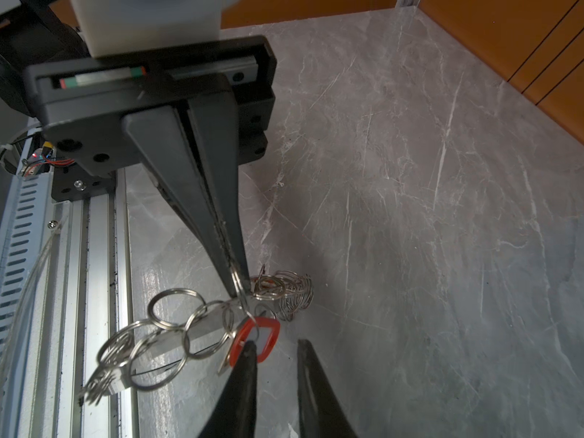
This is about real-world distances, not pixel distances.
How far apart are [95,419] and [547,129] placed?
72.1 cm

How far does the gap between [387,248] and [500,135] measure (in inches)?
12.04

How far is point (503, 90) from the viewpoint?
49.3 cm

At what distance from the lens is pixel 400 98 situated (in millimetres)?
450

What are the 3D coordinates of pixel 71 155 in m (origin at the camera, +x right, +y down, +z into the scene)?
(-0.091, -0.024, 0.094)

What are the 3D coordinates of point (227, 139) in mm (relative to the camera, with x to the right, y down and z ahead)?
(-28, -31, 101)

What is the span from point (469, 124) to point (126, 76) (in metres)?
0.513

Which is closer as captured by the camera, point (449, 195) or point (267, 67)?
point (267, 67)

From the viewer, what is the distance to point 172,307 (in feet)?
0.817

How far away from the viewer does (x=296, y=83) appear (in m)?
0.440

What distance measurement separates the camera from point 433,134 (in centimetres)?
41.3

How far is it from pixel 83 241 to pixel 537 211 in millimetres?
585

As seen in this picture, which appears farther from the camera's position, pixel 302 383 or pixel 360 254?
pixel 360 254

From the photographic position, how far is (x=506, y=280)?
30.7 cm

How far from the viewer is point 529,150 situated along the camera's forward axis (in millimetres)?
419

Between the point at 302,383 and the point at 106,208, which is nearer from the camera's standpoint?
the point at 302,383

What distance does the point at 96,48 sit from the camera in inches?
3.48

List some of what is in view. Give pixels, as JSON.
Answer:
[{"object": "keyring", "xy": [181, 341]}, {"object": "key", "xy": [267, 325]}]
